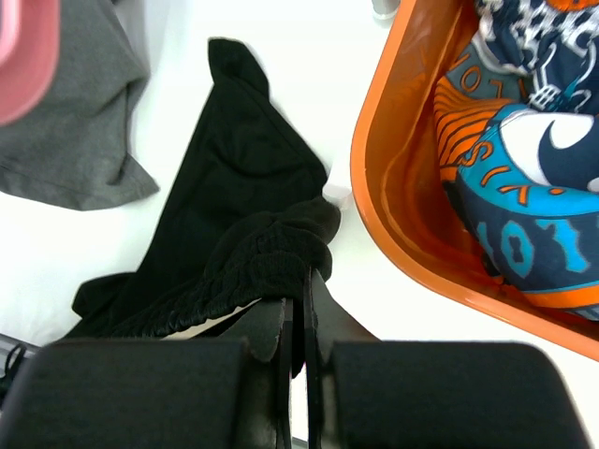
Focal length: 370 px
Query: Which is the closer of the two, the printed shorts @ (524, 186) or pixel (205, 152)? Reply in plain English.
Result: Should be the printed shorts @ (524, 186).
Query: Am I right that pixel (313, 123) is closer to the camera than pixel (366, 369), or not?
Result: Nope.
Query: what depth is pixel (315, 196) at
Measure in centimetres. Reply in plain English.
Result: Depth: 36.3 cm.
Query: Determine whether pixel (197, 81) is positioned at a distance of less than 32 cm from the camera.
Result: Nope.
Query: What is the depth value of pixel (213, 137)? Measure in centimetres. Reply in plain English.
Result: Its depth is about 41.7 cm.
